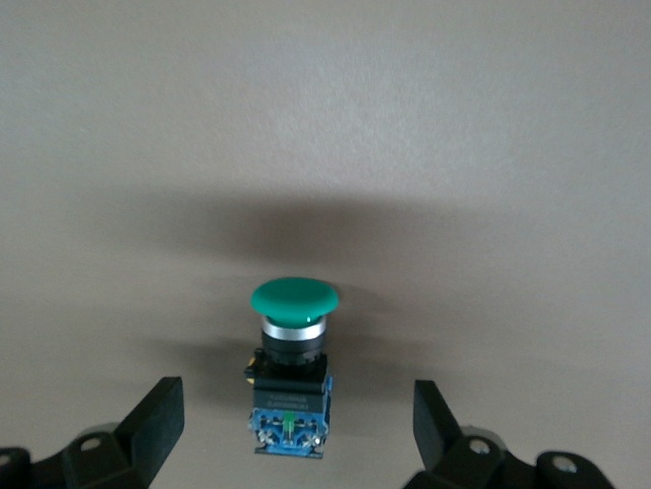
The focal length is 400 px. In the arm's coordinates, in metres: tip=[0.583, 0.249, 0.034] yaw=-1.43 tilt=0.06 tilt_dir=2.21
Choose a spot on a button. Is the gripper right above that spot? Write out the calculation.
Button: pixel (293, 358)
Spot straight below the gripper: (304, 377)
Offset right in the image: about -0.005 m
Offset up in the image: about 0.009 m
Image right, in the arm's axes = (cos(yaw), sin(yaw)) = (cos(-1.43), sin(-1.43)) = (0.140, -0.990)
Image up, in the arm's axes = (-sin(yaw), cos(yaw)) = (0.990, 0.140)
Move = offset right * image right + offset up * image up = -0.005 * (0.140, -0.990) + 0.009 * (0.990, 0.140) = (0.008, 0.006) m
Target = tip + move = (0.583, 0.249) + (0.008, 0.006) = (0.591, 0.255) m
Distance to move = sqrt(0.008^2 + 0.006^2) = 0.010 m
Lined up (within 0.02 m)? 0.010 < 0.02, so yes
